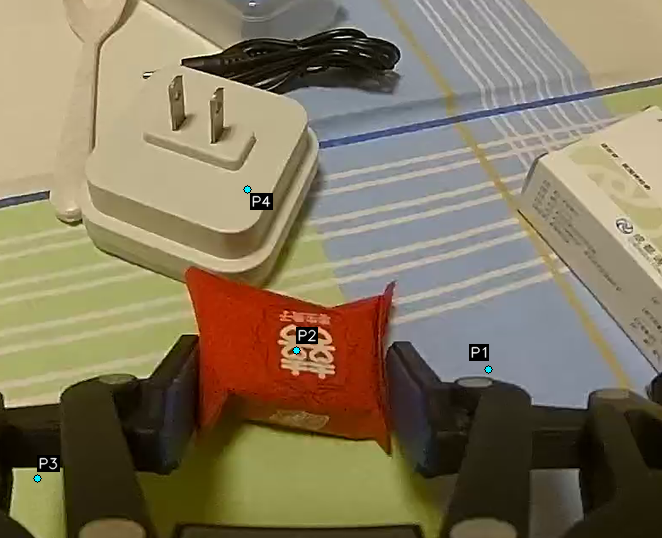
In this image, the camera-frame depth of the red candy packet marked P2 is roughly 6 inches.
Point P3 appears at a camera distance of 6 inches.
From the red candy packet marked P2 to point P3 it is 3 inches.
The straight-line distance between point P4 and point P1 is 3 inches.
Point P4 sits 7 inches from the camera.
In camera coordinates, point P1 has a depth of 7 inches.
